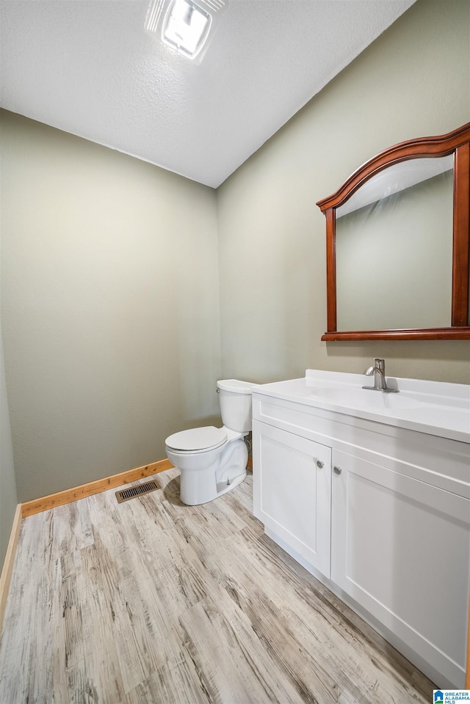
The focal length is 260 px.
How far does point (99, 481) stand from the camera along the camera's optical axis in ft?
6.45

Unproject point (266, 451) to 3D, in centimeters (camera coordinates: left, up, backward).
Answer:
(-17, -53, -138)

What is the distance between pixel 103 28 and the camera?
3.98 ft

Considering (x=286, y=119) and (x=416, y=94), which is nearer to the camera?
(x=416, y=94)

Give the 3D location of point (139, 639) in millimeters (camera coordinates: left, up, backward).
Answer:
(369, -1106, -997)

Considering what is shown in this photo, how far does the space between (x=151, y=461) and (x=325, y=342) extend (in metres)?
1.73

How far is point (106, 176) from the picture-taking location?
193 centimetres

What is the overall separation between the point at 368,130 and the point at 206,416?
233cm

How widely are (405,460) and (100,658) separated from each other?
50.5 inches

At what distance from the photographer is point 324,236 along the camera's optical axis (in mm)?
1569

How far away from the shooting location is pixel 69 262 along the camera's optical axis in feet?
5.94

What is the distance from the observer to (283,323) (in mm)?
1874

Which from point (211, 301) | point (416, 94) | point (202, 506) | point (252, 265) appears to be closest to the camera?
point (416, 94)

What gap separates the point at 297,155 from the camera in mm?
1686

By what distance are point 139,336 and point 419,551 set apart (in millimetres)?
2028

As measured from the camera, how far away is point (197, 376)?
8.07 feet

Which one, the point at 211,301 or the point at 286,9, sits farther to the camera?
the point at 211,301

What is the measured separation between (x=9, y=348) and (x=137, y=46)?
181 centimetres

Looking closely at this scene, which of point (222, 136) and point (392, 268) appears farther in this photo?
point (222, 136)

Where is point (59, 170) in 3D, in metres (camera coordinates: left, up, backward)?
(1.19, 1.23, -1.76)

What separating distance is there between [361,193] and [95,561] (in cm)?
237

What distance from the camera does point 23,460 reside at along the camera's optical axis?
5.59 ft

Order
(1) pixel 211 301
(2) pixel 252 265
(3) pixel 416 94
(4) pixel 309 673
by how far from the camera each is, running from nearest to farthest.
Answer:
(4) pixel 309 673
(3) pixel 416 94
(2) pixel 252 265
(1) pixel 211 301
